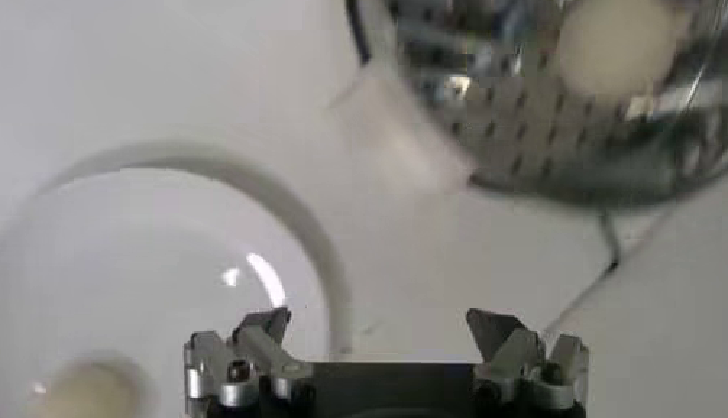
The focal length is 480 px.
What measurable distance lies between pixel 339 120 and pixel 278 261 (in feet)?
0.463

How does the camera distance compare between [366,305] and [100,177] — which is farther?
[366,305]

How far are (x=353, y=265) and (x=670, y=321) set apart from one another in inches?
12.37

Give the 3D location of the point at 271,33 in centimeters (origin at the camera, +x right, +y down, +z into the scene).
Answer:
(-8.2, -15.5, 41.8)

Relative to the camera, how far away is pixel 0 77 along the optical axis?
0.379 m

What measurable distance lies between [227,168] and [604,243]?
0.404 metres

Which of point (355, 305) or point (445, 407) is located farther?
point (355, 305)

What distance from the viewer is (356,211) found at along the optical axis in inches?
17.92

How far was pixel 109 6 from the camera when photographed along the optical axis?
15.29 inches

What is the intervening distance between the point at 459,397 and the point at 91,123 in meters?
0.386

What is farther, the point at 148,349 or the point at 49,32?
the point at 148,349

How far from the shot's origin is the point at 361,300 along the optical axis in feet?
1.539

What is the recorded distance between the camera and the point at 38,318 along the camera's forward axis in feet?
1.338

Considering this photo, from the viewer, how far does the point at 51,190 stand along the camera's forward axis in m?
0.400

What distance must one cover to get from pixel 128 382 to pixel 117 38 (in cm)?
30.6

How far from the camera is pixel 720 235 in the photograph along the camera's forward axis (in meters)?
0.466

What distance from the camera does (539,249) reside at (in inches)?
19.83

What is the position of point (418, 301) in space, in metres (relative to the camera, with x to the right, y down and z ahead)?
(0.056, 0.094, 0.484)

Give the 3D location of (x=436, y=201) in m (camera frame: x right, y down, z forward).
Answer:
(0.071, -0.007, 0.471)

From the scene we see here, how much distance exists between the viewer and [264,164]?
17.02 inches

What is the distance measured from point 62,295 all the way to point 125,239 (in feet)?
0.241
